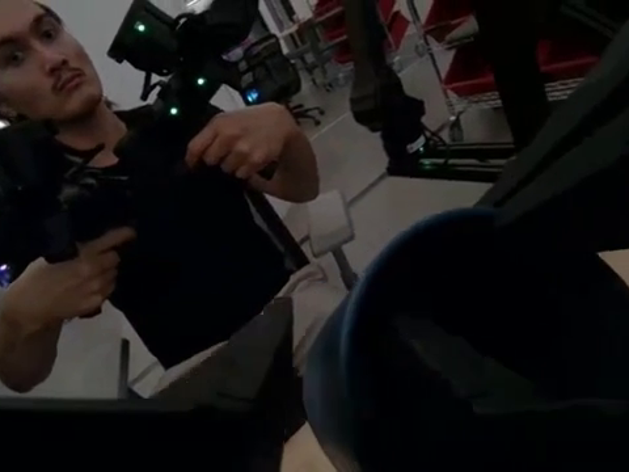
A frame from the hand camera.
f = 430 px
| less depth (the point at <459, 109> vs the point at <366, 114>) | The point at <366, 114>. |
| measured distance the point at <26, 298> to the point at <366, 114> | 53.9 centimeters. |
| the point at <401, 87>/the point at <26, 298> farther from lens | The point at <401, 87>. |
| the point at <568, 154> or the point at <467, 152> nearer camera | The point at <568, 154>. |
